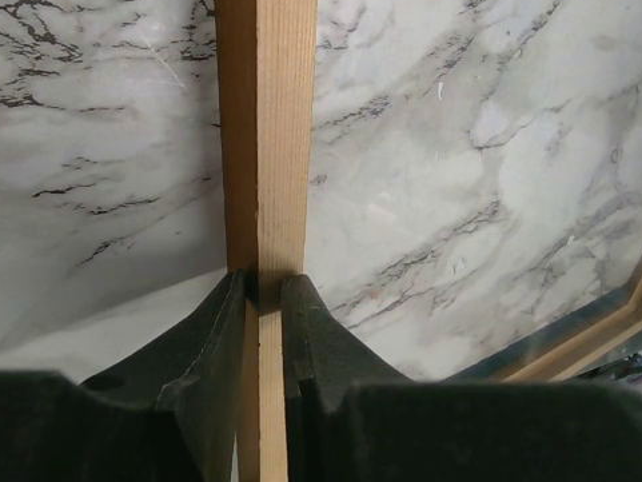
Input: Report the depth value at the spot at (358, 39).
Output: 5.6 inches
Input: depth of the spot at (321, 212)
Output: 6.7 inches
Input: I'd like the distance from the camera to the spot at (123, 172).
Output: 4.9 inches
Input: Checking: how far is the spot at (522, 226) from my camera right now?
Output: 10.0 inches
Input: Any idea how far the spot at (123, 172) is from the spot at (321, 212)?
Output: 2.7 inches
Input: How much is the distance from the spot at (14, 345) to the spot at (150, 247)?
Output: 1.7 inches
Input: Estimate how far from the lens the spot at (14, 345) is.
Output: 5.2 inches
